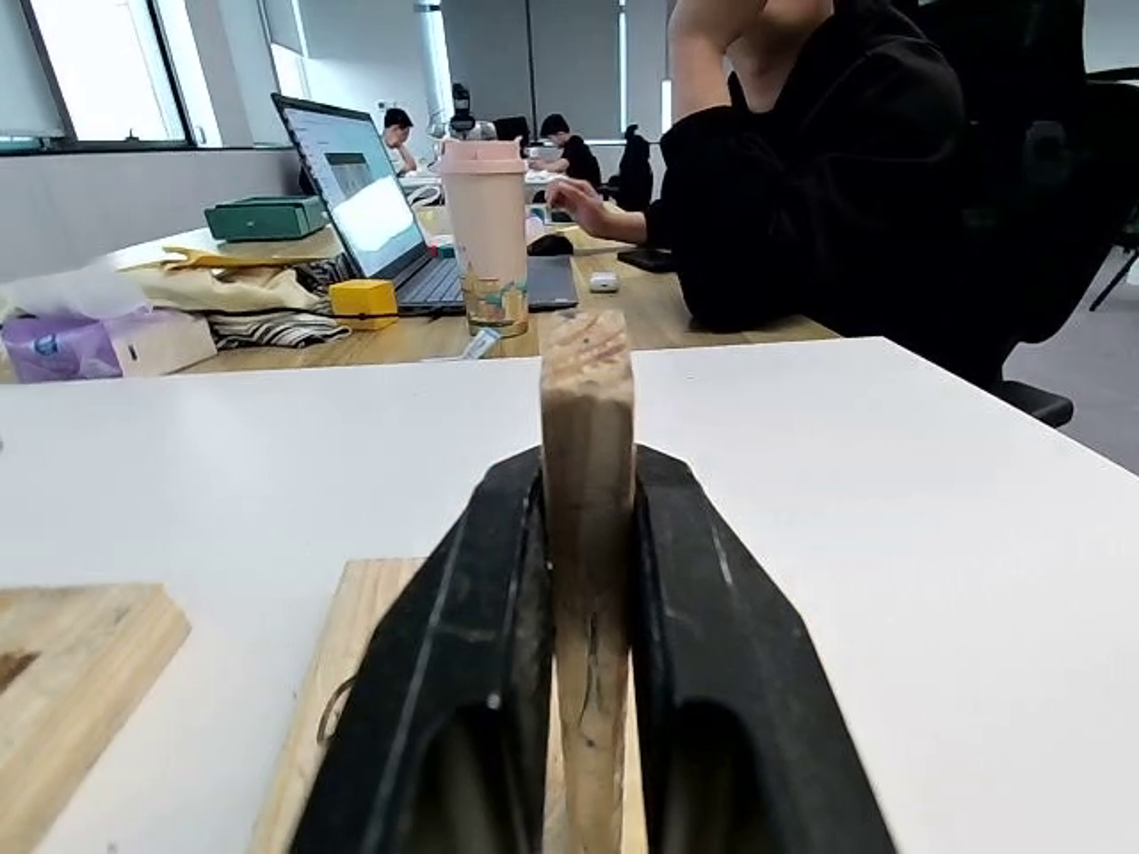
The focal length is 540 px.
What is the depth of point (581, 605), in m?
0.080
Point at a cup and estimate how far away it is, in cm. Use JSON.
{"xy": [481, 169], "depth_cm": 48.8}
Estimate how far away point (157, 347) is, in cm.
46.4
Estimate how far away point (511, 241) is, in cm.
52.9
